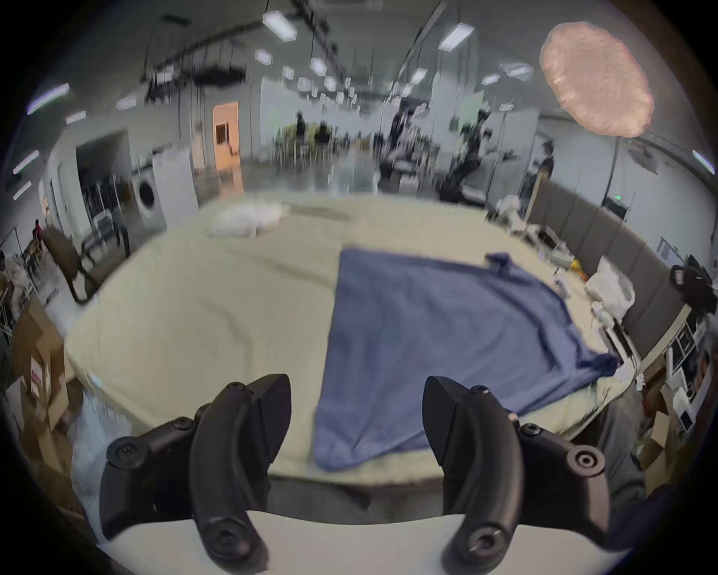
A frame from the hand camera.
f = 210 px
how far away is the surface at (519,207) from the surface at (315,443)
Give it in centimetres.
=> 122.8
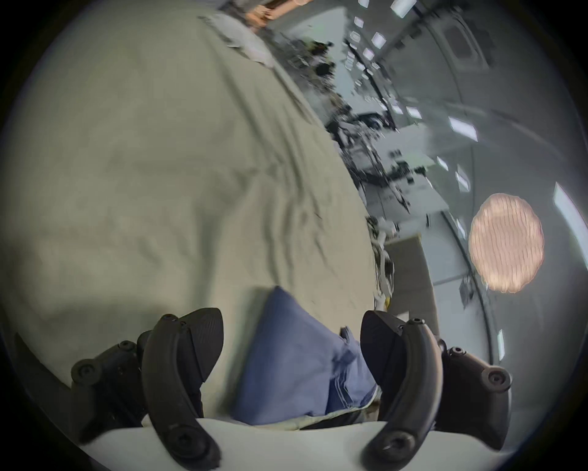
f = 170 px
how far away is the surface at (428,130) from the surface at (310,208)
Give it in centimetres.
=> 695.5
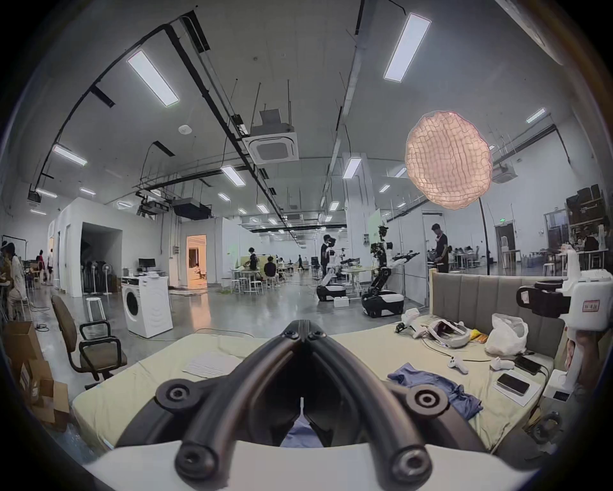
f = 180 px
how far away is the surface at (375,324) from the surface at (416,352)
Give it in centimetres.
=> 182.8
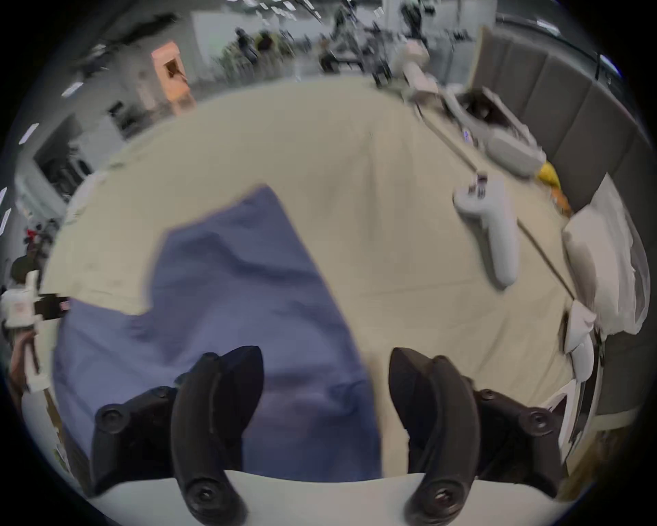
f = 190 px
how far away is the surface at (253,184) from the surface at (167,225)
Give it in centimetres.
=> 14.6
